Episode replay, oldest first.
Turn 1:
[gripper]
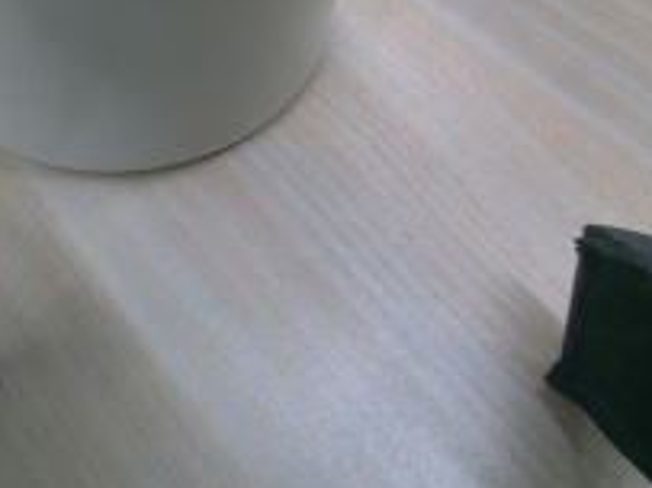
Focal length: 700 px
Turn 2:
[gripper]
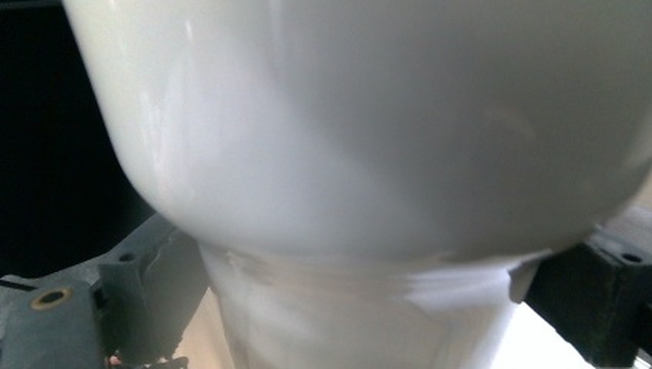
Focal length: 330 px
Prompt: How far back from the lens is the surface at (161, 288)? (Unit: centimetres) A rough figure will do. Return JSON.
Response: {"estimate_cm": 7}

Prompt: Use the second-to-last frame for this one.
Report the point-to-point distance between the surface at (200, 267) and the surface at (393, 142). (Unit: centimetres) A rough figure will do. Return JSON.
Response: {"estimate_cm": 4}

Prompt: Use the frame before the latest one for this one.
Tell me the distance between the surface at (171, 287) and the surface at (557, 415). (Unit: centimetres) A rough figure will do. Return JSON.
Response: {"estimate_cm": 6}

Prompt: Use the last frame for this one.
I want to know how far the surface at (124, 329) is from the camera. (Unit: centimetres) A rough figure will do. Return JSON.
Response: {"estimate_cm": 7}

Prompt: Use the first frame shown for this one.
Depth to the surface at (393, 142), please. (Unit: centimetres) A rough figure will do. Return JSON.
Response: {"estimate_cm": 12}

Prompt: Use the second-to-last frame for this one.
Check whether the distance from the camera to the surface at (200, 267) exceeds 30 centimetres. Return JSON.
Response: {"estimate": false}

